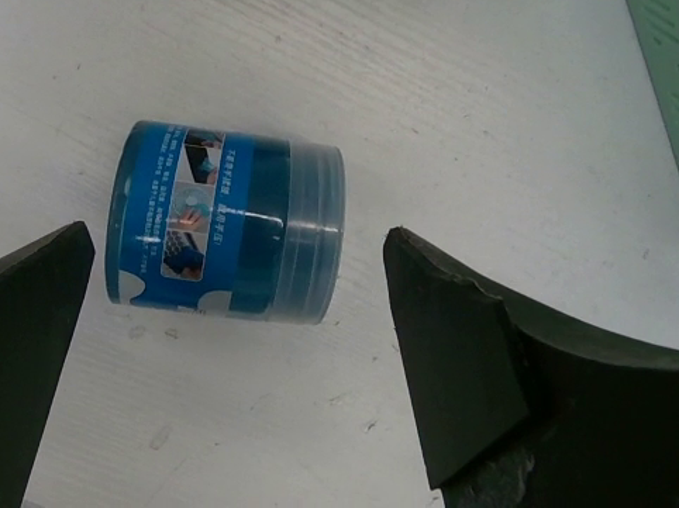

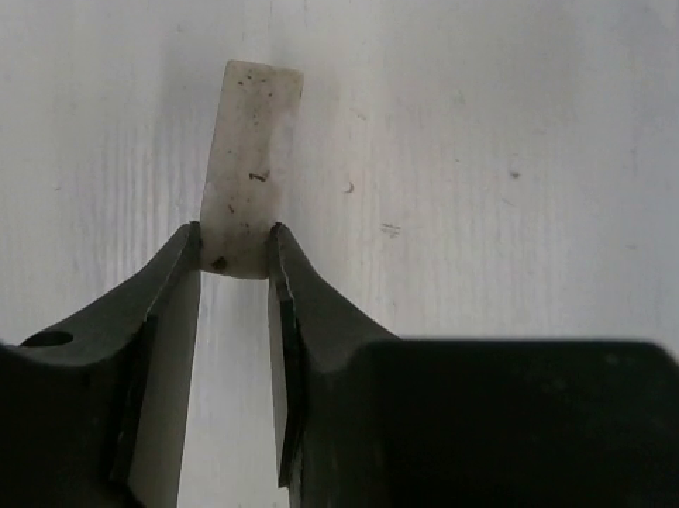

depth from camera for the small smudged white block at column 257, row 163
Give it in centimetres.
14.1 centimeters.

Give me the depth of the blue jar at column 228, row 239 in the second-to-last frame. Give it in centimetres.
16.3 centimeters.

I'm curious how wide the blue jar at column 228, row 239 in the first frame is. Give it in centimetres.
6.9 centimeters.

